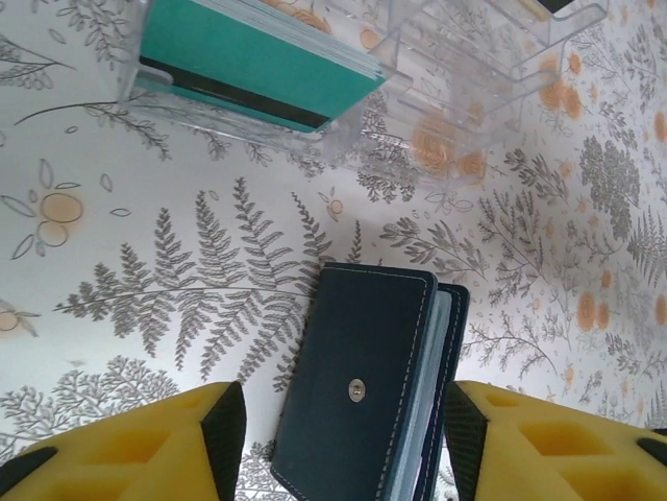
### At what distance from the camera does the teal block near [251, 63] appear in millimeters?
approximately 151 mm

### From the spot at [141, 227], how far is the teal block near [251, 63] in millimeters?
approximately 79 mm

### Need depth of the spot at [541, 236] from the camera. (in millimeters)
approximately 349 mm

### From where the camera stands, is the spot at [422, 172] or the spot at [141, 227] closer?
the spot at [141, 227]

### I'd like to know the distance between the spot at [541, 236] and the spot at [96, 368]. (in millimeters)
approximately 337 mm

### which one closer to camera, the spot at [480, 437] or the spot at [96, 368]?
the spot at [480, 437]

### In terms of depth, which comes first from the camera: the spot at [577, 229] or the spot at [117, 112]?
the spot at [117, 112]

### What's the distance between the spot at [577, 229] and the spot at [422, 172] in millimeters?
approximately 220 mm

